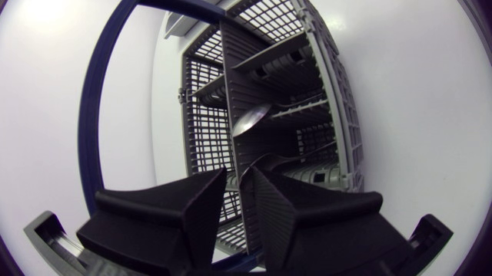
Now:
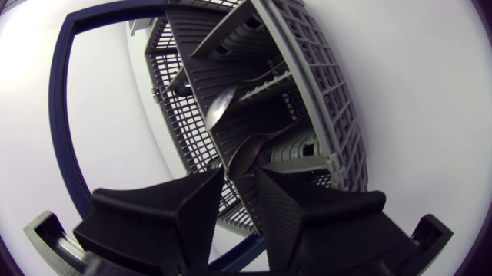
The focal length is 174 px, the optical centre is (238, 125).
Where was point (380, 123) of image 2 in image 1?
[380, 172]
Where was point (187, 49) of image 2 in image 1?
[230, 61]
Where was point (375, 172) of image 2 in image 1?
hidden
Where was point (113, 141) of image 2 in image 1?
[113, 132]
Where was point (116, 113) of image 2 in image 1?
[125, 108]
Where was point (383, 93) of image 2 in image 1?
[389, 146]
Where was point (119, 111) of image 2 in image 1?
[128, 107]
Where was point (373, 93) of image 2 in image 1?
[380, 144]
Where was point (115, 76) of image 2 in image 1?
[135, 72]
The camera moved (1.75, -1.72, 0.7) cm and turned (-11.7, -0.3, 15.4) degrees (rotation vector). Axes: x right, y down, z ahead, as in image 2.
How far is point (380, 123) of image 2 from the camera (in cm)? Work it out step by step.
Match in image 1: (380, 172)
Lens distortion: too large to triangulate
Depth ≈ 13.4 cm
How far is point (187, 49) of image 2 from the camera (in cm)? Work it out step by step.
Match in image 1: (230, 61)
Lens distortion: too large to triangulate
Depth ≈ 12.6 cm
